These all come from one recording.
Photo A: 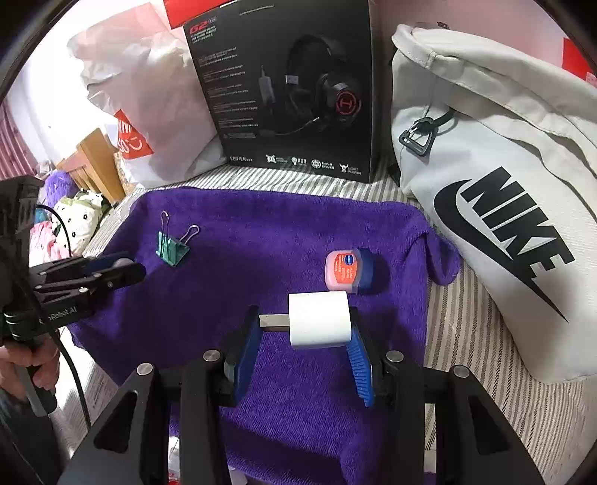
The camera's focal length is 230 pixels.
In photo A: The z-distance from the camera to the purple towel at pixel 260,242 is 21.1 centimeters.
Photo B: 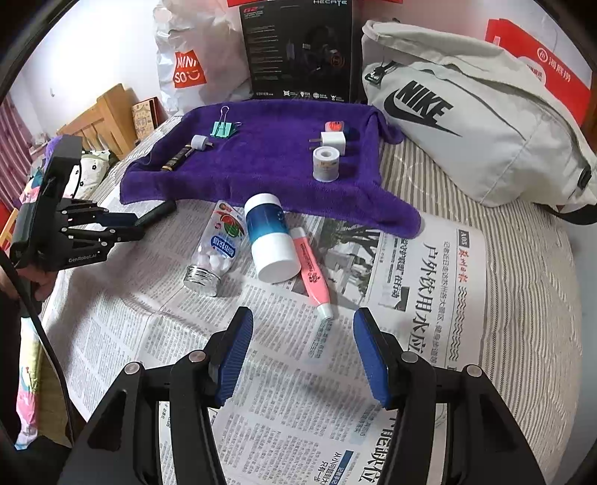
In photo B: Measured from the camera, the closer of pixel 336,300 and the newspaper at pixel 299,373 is the newspaper at pixel 299,373.
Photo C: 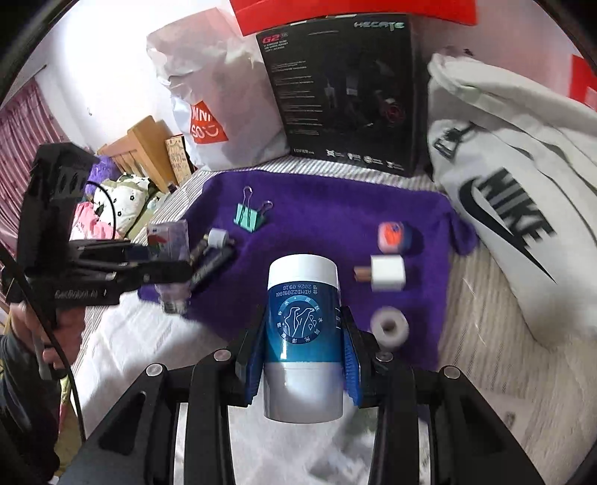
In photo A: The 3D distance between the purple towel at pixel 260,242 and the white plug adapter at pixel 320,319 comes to 12.8 centimeters.
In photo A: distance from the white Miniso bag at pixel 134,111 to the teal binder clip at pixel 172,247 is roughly 17.8 centimeters
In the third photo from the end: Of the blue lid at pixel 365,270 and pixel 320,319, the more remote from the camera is the blue lid at pixel 365,270.
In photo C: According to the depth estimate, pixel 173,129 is 66.2 centimeters from the camera.
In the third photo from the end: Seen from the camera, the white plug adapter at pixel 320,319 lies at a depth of 9.9 centimeters.
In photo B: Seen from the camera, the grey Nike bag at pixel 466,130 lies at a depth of 18.6 centimeters.
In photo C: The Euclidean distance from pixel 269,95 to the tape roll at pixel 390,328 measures 36.1 centimeters.
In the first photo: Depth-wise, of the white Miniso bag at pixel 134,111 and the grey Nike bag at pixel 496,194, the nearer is the grey Nike bag.
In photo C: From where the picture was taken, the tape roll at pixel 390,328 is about 15.8 centimeters away.
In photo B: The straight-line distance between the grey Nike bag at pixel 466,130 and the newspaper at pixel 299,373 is 29.9 centimeters.
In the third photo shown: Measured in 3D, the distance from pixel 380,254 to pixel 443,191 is 14.1 centimeters.
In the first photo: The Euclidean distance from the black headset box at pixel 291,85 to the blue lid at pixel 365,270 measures 19.1 centimeters.
